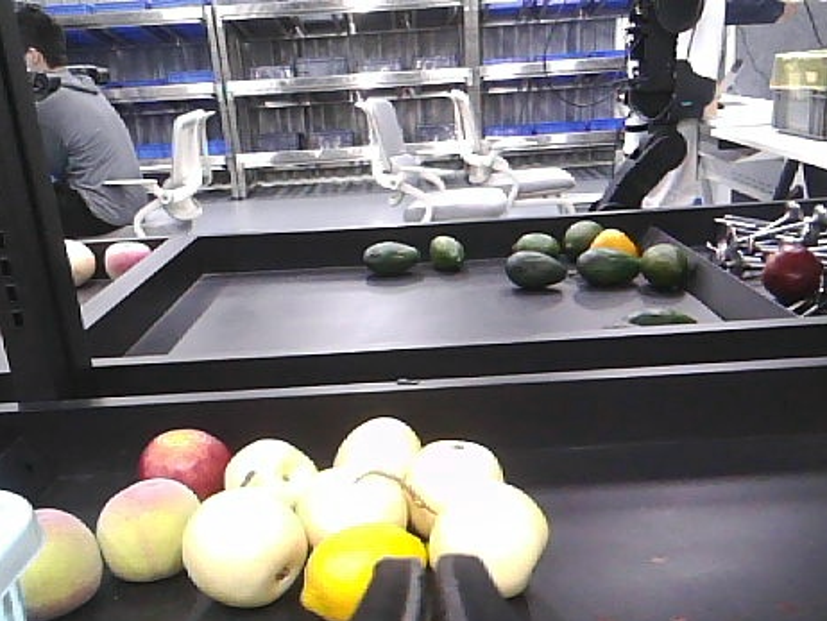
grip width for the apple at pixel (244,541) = 81 mm
